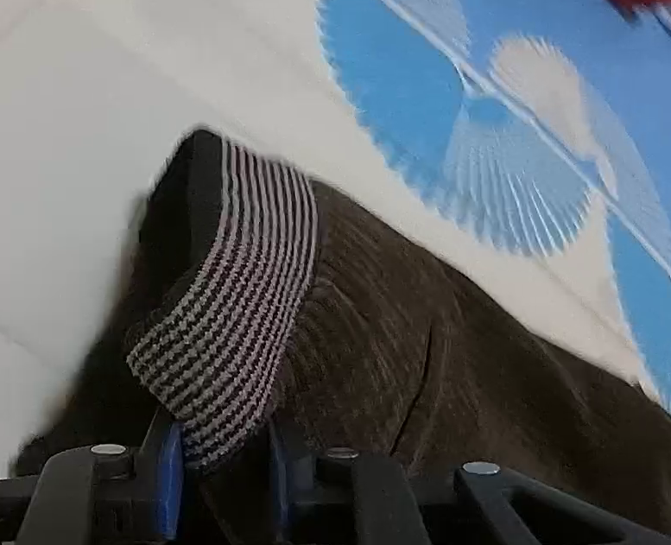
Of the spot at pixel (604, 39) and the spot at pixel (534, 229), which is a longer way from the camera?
The spot at pixel (604, 39) lies farther out.

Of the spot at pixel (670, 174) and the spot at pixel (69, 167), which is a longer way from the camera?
The spot at pixel (670, 174) lies farther out.

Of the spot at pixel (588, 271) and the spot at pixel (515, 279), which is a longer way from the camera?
The spot at pixel (588, 271) lies farther out.

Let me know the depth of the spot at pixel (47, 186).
About 242 mm from the camera.

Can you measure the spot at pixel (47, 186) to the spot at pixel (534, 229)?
It's about 331 mm.

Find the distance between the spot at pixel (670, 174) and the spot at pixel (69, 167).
I'd say 669 mm.

